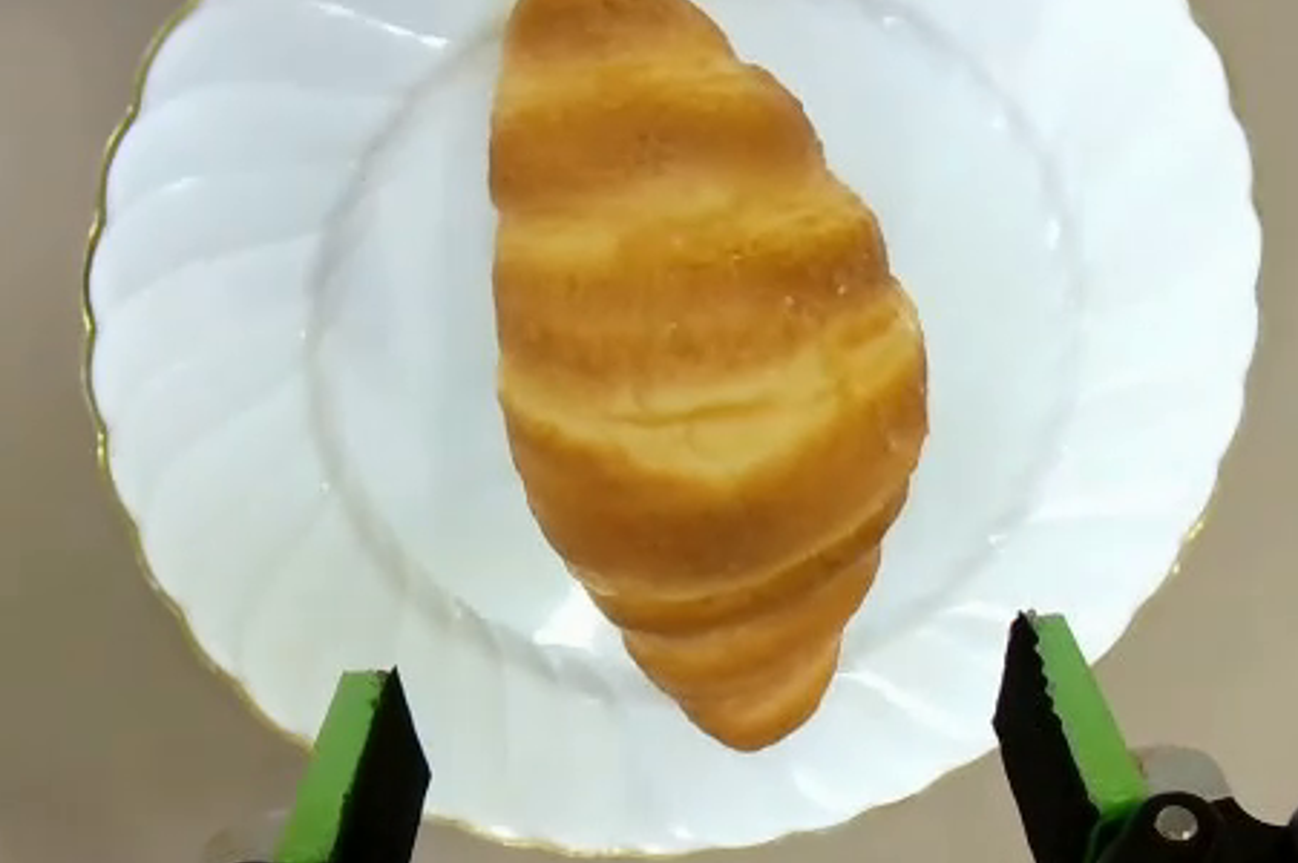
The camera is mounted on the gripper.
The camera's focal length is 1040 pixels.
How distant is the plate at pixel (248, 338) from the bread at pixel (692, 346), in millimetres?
Approximately 79 millimetres.
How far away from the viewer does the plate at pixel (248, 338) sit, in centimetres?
Depth: 17.2 centimetres.
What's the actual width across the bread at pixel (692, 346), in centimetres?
About 6.7 centimetres, judging by the image.
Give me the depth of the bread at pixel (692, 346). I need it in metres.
Maybe 0.145 metres.
